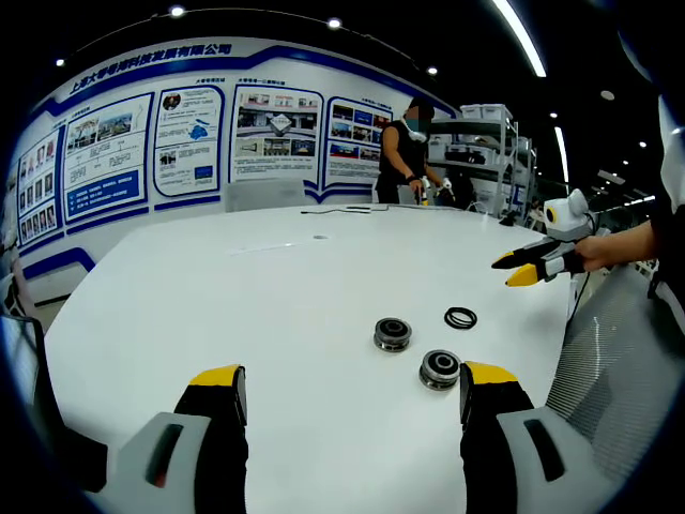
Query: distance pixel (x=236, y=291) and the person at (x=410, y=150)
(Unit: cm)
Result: 157.7 cm
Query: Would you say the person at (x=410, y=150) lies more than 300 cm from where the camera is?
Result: no
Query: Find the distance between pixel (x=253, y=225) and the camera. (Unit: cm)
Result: 72.2 cm
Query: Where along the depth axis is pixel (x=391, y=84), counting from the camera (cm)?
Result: 225.5 cm
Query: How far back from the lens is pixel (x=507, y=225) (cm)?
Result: 122.7 cm
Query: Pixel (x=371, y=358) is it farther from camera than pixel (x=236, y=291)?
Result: no
